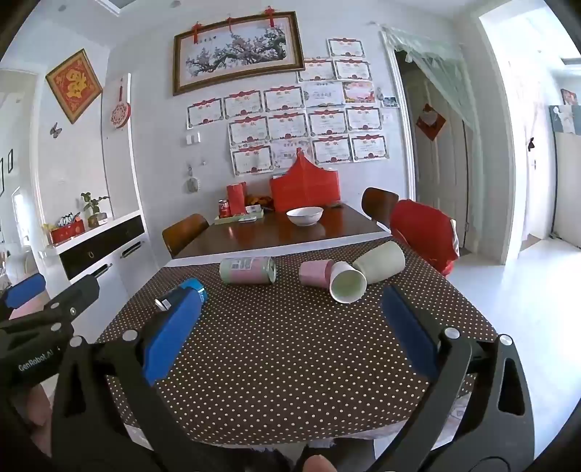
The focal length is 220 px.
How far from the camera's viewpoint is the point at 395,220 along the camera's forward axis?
931 mm

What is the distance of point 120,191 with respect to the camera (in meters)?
1.475

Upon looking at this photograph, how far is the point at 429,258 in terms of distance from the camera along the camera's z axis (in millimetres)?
660

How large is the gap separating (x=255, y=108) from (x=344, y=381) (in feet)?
5.212

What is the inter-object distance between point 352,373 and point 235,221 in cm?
113.8

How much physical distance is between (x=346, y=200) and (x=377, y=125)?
0.619 m

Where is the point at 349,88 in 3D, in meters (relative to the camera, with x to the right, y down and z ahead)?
(0.424, -0.990, 1.385)

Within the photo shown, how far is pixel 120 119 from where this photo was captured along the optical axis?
4.196ft

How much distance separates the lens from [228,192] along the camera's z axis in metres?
1.403

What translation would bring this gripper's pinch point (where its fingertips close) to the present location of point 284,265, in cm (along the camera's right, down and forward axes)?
(-2.3, 8.5, 52.3)

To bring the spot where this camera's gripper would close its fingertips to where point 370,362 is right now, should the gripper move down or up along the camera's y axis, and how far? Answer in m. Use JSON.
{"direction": "down", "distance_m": 0.172}

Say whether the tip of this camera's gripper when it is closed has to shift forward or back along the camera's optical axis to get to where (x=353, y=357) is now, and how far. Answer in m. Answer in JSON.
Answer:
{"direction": "forward", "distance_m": 0.164}

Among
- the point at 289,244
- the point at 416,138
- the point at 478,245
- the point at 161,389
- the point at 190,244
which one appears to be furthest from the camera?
the point at 416,138

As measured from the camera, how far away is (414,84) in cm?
194.8

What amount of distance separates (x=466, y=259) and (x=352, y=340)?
7.344 feet

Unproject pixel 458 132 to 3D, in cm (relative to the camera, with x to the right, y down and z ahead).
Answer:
(170.3, -93.8, 167.4)

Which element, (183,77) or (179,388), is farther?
(183,77)

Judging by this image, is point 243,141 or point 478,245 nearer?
point 243,141

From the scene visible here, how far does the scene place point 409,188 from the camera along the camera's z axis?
158.5 cm

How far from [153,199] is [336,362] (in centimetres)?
176.4

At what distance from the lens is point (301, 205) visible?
4.530 feet

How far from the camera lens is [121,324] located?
1.279ft

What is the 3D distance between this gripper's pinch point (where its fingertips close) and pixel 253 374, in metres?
0.254

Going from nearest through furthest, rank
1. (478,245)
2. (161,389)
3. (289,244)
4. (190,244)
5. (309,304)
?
(161,389)
(309,304)
(289,244)
(190,244)
(478,245)

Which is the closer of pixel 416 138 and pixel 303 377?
pixel 303 377

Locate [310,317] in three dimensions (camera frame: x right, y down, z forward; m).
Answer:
(0.036, 0.181, 0.408)

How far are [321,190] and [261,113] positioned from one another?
0.691 meters
